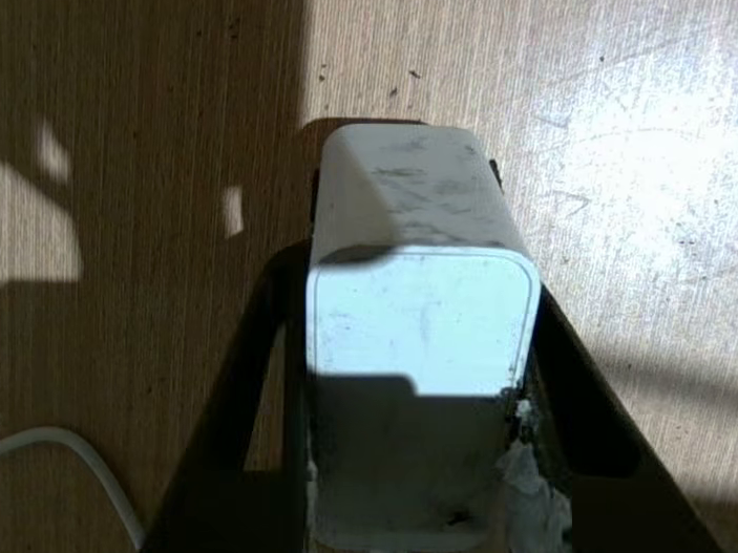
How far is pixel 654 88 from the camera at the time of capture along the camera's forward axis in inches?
5.44

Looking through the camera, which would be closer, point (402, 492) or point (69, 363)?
point (402, 492)

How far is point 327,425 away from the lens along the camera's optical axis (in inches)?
4.01

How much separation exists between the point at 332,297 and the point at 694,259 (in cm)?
9.1

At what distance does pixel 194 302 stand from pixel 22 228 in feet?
0.136

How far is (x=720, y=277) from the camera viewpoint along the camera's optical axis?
5.82 inches

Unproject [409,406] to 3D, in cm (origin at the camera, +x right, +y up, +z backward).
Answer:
(0.6, -1.9, -10.1)

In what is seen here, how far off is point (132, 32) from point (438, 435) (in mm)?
100

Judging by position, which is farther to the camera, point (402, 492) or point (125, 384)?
point (125, 384)

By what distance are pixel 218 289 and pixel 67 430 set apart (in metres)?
0.052

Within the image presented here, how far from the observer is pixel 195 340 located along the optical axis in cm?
15.2

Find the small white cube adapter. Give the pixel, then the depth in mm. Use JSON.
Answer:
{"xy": [422, 320], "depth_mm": 95}

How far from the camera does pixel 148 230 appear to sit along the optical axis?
0.481 feet

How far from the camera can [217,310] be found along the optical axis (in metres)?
0.150

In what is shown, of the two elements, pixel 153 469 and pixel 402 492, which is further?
pixel 153 469

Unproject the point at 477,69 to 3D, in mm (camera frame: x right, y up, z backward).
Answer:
(21, 41, -138)

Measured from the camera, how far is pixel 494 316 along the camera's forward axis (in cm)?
9.5

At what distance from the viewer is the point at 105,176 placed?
144 millimetres
